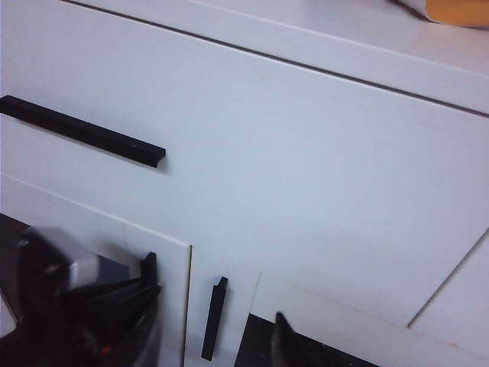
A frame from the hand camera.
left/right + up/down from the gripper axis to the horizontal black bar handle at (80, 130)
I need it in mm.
125 mm to the left, 25 mm down
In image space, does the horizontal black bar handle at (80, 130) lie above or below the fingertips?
Above
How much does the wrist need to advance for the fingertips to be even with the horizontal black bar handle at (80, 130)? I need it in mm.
About 186 mm
